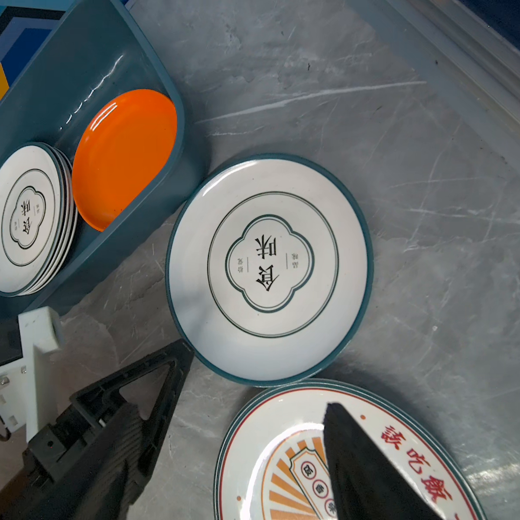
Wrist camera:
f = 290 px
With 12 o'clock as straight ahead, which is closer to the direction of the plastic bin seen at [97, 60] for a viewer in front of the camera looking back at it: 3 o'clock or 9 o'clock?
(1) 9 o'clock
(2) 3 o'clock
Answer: (2)
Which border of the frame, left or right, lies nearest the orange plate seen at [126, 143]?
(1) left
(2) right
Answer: (1)
